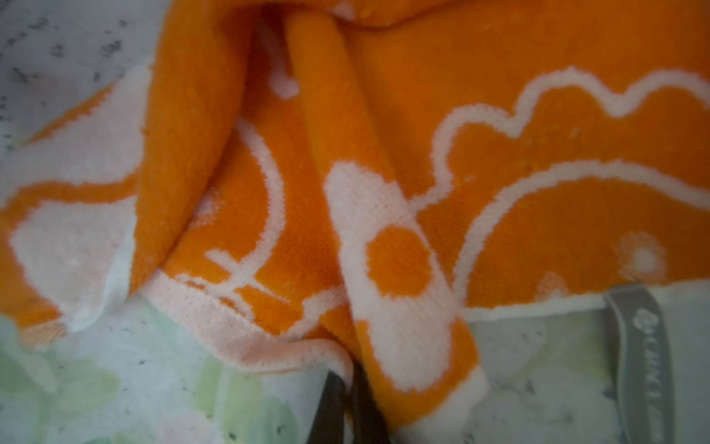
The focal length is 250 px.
Depth of the spot at pixel (381, 181) from the viewer? Round it.
7 cm.
Does the spot at pixel (522, 354) lie beyond 4.7 cm of the camera? (Y/N)
Y.
Is the spot at pixel (256, 261) at a shallower depth than the spot at pixel (370, 348)? (Y/N)
N.
Guess how far the spot at pixel (133, 224) is from the lens. Round it.
8 cm.
